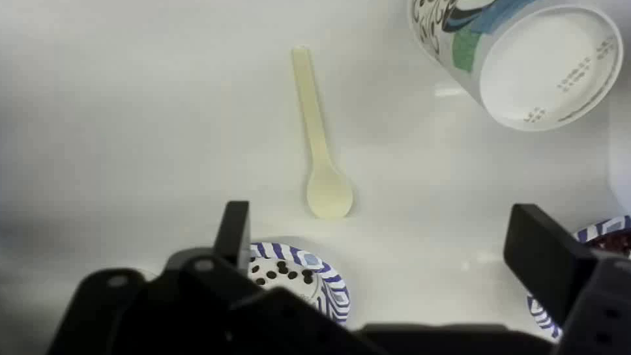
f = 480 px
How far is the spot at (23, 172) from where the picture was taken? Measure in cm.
approximately 38 centimeters
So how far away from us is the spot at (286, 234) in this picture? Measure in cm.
approximately 42 centimeters
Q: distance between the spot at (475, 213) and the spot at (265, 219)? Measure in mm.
approximately 177 millimeters
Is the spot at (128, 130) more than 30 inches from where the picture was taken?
no
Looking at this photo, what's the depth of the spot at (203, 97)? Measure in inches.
approximately 14 inches
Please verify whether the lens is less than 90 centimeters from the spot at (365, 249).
yes
